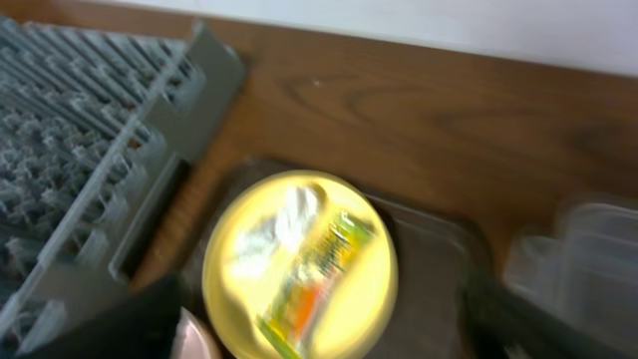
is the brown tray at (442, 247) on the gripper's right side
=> Yes
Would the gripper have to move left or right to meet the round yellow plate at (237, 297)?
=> Left
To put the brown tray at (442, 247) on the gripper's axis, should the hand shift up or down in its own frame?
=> Down
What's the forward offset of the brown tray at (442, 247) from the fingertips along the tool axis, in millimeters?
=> 175 millimeters
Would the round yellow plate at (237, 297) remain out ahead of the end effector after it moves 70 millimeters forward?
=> Yes
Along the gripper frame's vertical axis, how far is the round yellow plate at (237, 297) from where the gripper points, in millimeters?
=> Down: 168 millimeters
